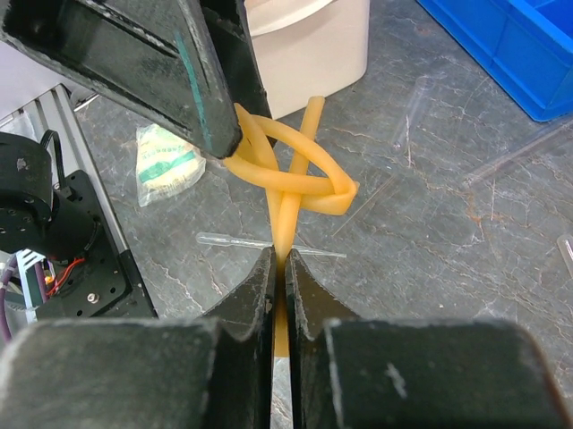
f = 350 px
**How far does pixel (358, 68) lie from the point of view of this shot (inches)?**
Approximately 15.7in.

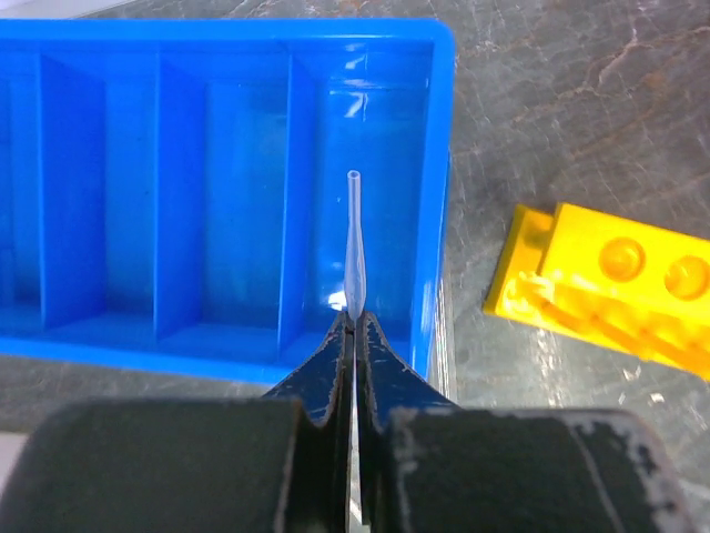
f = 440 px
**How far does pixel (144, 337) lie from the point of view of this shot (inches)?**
Approximately 11.2in.

